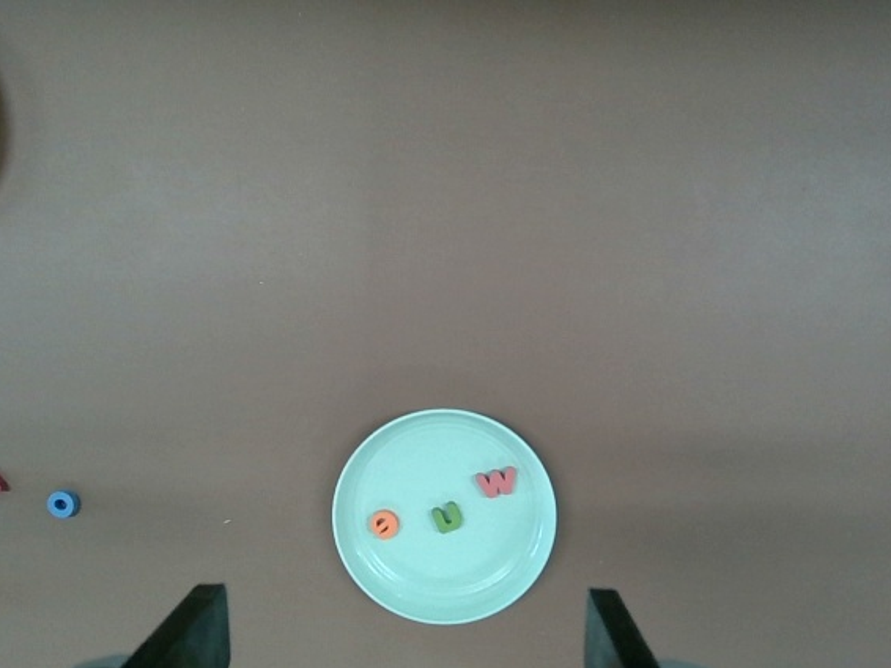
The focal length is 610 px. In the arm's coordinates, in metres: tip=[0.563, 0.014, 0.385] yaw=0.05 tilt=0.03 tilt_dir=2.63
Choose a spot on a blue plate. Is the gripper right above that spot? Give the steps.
Blue plate: pixel (433, 575)
Going straight down, the gripper lands at: (447, 408)
Offset right in the picture ≈ -0.016 m
Offset up in the picture ≈ -0.160 m
Picture right, in the arm's axes = (cos(yaw), sin(yaw)) = (cos(0.05), sin(0.05)) = (0.999, 0.050)
Picture up, in the arm's axes = (-sin(yaw), cos(yaw)) = (-0.050, 0.999)
Move = offset right * picture right + offset up * picture up = -0.016 * (0.999, 0.050) + (-0.160) * (-0.050, 0.999) = (-0.008, -0.161) m
New position = tip + move = (0.563, 0.014) + (-0.008, -0.161) = (0.555, -0.147) m
Length of the move = sqrt((-0.008)^2 + (-0.161)^2) = 0.161 m
Lined up (within 0.02 m)? 0.161 >= 0.02, so no
